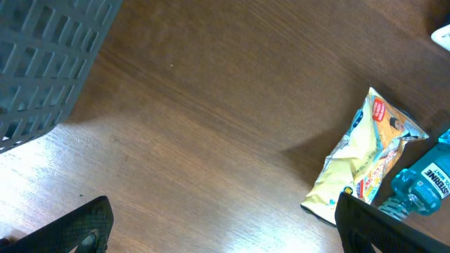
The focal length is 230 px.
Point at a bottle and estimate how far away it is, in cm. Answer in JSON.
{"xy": [420, 183], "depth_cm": 33.5}
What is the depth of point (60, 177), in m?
0.35
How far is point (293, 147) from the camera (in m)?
0.36
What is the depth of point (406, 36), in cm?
34.3
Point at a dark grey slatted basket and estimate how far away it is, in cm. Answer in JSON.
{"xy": [53, 30], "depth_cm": 19.8}
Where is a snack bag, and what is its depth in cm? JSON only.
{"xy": [363, 157], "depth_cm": 32.1}
